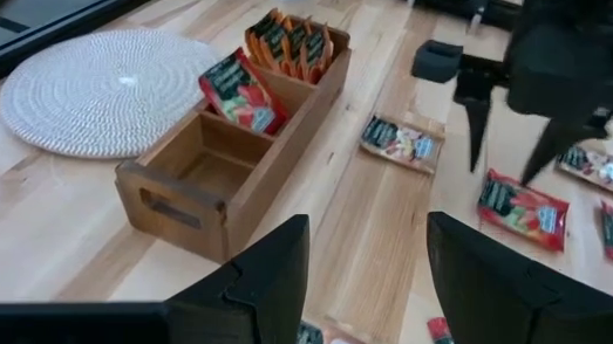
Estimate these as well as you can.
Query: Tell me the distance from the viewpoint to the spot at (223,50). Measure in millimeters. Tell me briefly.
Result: The distance between the lens and the spot at (223,50) is 449 mm.
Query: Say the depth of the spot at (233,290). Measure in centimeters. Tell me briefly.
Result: From where the picture was taken, the spot at (233,290) is about 6.5 cm away.
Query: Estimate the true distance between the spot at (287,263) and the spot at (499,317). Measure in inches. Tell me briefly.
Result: Measured in 3D, the distance from the spot at (287,263) to the spot at (499,317) is 1.6 in.
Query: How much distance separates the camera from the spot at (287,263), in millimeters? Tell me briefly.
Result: Looking through the camera, the spot at (287,263) is about 79 mm away.
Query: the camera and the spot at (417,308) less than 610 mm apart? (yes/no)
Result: Yes
